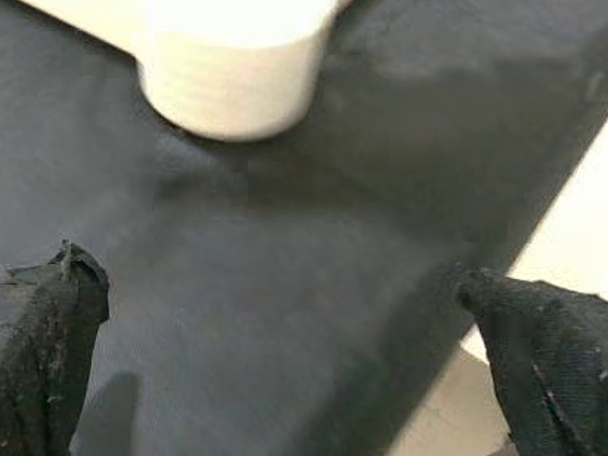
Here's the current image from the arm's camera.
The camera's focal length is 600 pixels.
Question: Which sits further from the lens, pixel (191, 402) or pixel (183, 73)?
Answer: pixel (183, 73)

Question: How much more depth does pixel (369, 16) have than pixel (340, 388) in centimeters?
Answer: 10.8

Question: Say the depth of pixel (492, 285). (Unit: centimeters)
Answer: 10.6

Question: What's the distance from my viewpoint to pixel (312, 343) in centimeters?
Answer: 16.4

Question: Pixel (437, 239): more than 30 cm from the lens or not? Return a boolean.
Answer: False

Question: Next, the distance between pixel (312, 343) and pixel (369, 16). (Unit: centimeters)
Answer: 16.5

